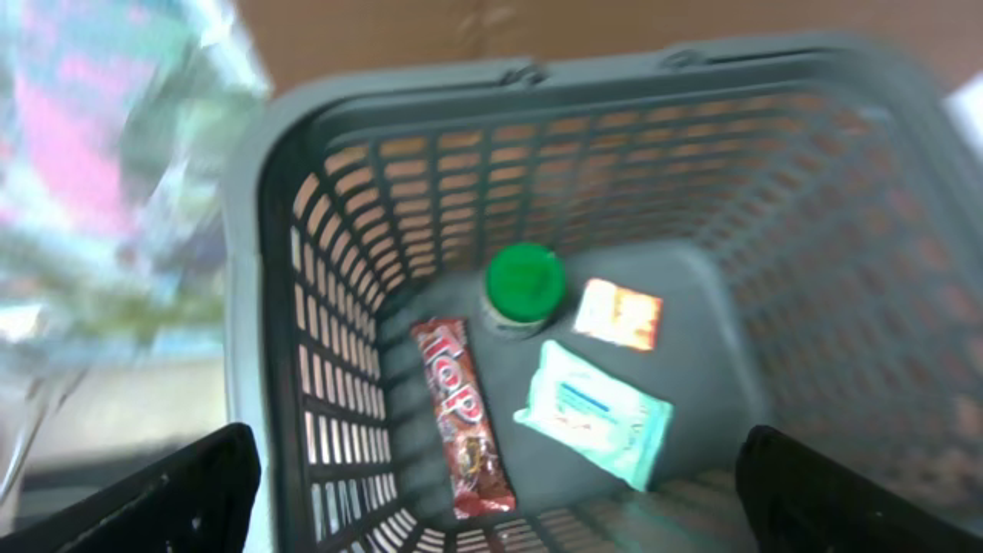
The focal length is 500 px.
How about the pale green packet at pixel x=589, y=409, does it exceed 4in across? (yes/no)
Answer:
no
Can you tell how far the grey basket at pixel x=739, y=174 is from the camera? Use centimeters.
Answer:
42.6cm
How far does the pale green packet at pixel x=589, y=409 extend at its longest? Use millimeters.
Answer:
127mm
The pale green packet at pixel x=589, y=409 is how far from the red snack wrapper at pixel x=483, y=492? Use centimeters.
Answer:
11.6cm
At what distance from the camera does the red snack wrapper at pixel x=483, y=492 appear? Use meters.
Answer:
0.423m
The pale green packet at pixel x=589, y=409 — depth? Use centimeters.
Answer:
44.5cm
